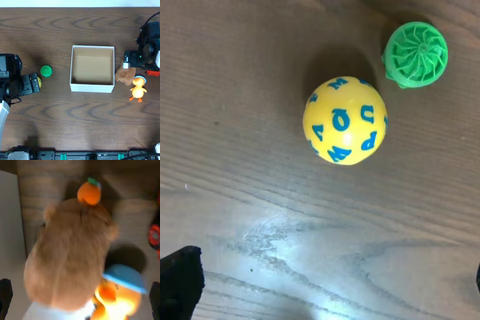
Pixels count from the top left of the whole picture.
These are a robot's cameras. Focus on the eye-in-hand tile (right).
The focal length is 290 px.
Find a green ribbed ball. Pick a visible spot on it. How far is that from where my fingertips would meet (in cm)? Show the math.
Where the fingertips would meet: pixel (333, 262), depth ≈ 9.5 cm
Green ribbed ball: pixel (414, 54), depth ≈ 22.8 cm
Ahead = object depth − fingertip depth = 22.8 − 9.5 = 13.3 cm
Right of the fingertips ≈ 6.3 cm
Down from the fingertips ≈ -11.8 cm
Total distance = √(ahead² + right² + down²) = √(13.3² + 6.3² + (-11.8)²) = 18.9 cm
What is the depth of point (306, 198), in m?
0.261
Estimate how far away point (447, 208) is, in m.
0.270
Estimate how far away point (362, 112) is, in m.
0.195
